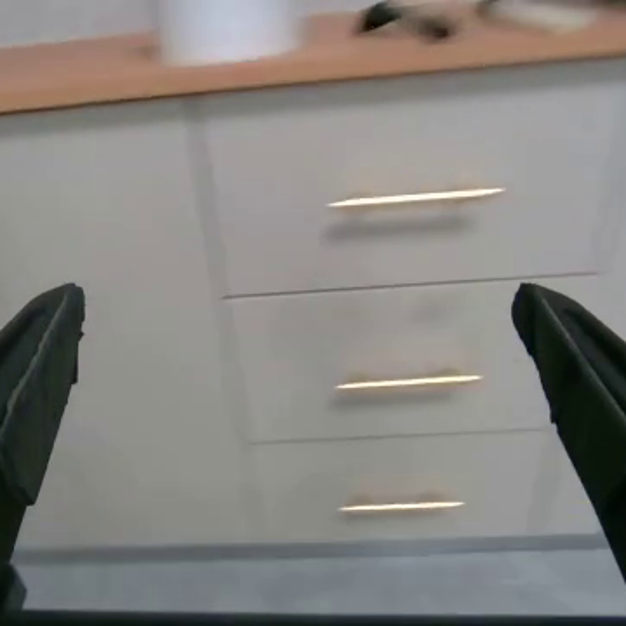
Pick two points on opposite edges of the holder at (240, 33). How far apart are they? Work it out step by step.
Physical size ≈ 13.4 cm
Edges: (159, 33), (299, 33)
Size in the image = 299 − 159 = 140 px
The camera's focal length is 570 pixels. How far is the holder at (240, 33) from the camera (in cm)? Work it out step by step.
Distance from the camera = focal length × physical size ÷ size in the image = 570 × 13.4 ÷ 140 = 54.6 cm
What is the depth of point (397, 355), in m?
0.683
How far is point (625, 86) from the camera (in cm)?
50.4
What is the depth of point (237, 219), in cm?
58.9
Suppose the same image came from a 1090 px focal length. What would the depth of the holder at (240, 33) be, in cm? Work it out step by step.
Distance from the camera = focal length × physical size ÷ size in the image = 1090 × 13.4 ÷ 140 = 104.3 cm
